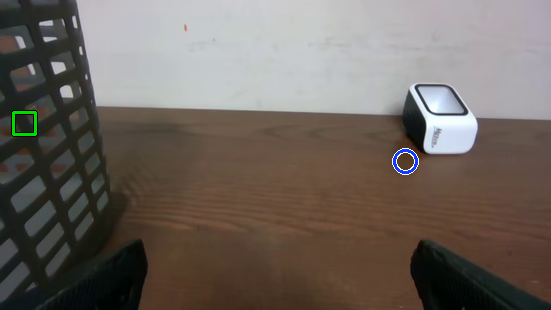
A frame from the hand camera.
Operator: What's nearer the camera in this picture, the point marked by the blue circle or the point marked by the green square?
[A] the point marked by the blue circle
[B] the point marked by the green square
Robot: B
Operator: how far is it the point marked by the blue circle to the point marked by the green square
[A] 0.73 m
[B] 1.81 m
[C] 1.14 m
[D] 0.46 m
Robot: D
